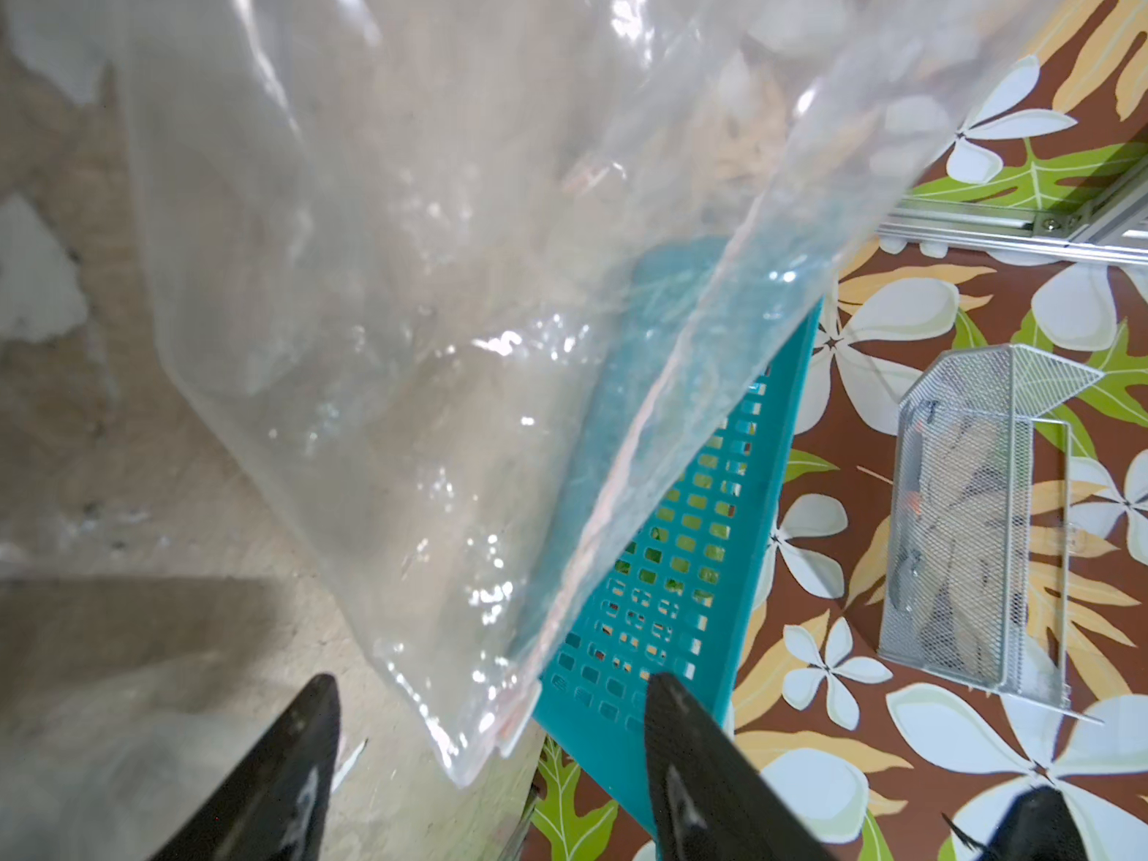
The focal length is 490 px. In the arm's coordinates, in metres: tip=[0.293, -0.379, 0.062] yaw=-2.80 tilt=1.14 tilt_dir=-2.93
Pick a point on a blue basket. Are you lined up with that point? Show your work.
Blue basket: at (667, 614)
Going straight down, the gripper lands at: (313, 607)
Gap right in the image ≈ 0.125 m
Gap up in the image ≈ -0.111 m
Image right, in the arm's axes = (cos(yaw), sin(yaw)) = (cos(-2.80), sin(-2.80)) = (-0.942, -0.335)
Image up, in the arm's axes = (-sin(yaw), cos(yaw)) = (0.335, -0.942)
Move = gap right × image right + gap up × image up = 0.125 × (-0.942, -0.335) + (-0.111) × (0.335, -0.942) = (-0.155, 0.063) m
New position = tip + move = (0.293, -0.379) + (-0.155, 0.063) = (0.138, -0.316) m
Distance to move = √((-0.155)² + 0.063²) = 0.167 m
Lined up (within 0.02 m)? 0.167 ≥ 0.02, so no
